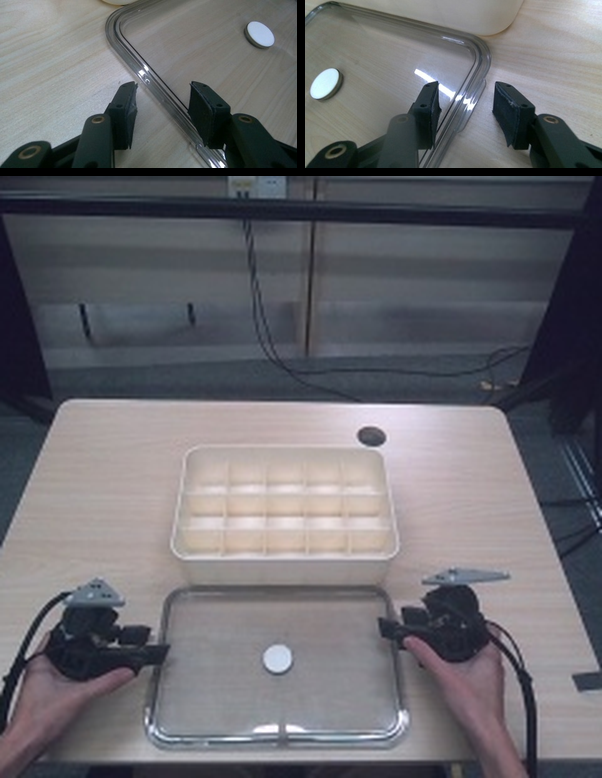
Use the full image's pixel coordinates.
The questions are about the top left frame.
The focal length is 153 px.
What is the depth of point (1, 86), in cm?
9.8
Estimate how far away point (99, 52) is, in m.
0.124
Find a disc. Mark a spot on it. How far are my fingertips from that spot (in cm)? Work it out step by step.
Where the fingertips would meet: at (161, 94), depth ≈ 11.4 cm
Disc: at (260, 33), depth ≈ 17.7 cm
Forward = object depth - fingertip depth = 17.7 - 11.4 = 6.3 cm
Right of the fingertips ≈ 12.1 cm
Down from the fingertips ≈ -6.6 cm
Distance = √(forward² + right² + down²) = √(6.3² + 12.1² + (-6.6)²) = 15.2 cm
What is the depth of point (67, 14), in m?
0.130
